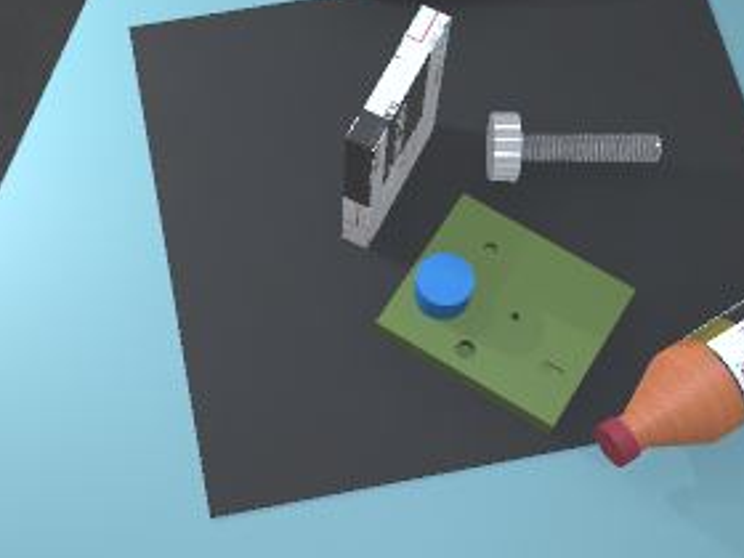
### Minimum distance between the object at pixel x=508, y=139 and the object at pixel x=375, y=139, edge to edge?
approximately 3.8 cm

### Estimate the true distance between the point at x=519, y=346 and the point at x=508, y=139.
approximately 14.6 cm

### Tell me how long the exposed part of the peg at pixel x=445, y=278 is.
approximately 2.6 cm

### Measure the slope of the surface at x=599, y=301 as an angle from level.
approximately 0 deg

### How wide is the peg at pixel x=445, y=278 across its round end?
approximately 3.9 cm

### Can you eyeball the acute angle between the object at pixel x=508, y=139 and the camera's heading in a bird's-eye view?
approximately 85 deg

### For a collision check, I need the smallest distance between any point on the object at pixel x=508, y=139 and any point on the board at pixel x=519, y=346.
approximately 1.9 cm

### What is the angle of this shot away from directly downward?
approximately 24 deg

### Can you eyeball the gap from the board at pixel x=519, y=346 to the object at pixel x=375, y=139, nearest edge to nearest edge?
approximately 3.8 cm

